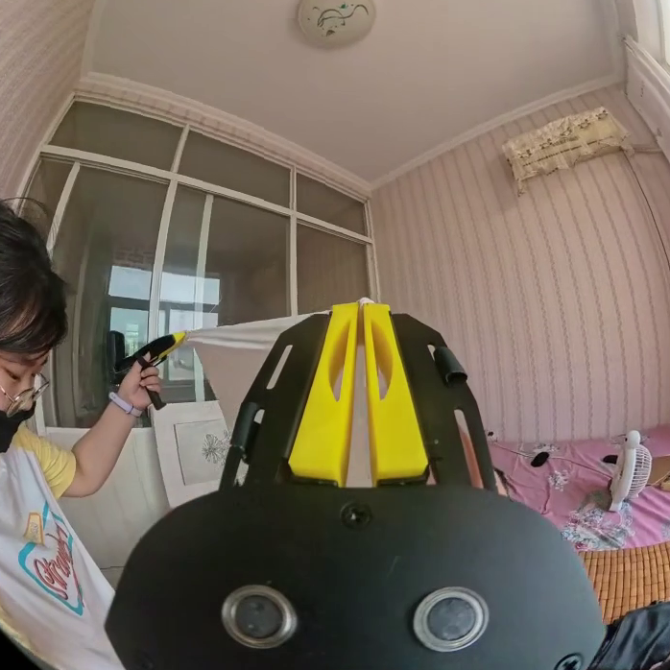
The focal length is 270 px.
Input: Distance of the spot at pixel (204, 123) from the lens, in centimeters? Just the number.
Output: 156.4
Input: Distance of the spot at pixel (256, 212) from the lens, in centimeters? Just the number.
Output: 198.5
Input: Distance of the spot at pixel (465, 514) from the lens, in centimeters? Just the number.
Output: 4.5
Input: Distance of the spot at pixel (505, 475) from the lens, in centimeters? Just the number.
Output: 117.9
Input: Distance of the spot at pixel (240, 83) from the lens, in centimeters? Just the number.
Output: 133.9
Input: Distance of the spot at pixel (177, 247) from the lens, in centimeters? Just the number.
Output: 160.6
